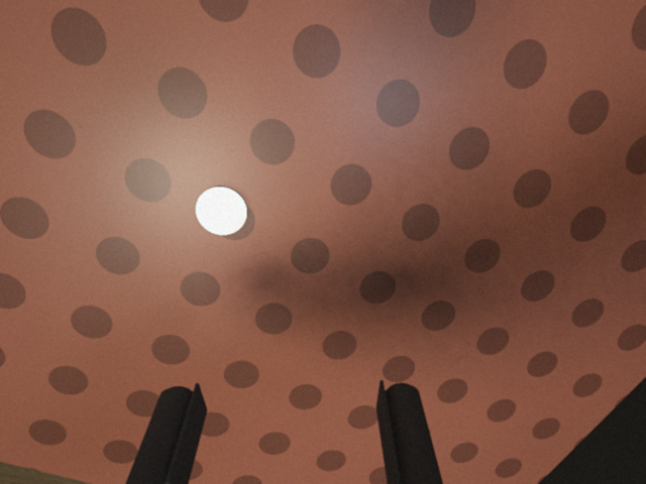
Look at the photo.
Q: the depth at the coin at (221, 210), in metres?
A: 0.18 m
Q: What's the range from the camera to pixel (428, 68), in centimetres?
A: 16 cm
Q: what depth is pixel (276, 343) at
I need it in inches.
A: 8 in
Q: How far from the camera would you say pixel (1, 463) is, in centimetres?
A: 141 cm
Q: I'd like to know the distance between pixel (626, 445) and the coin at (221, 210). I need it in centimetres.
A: 52 cm
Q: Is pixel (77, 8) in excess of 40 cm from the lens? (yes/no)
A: no
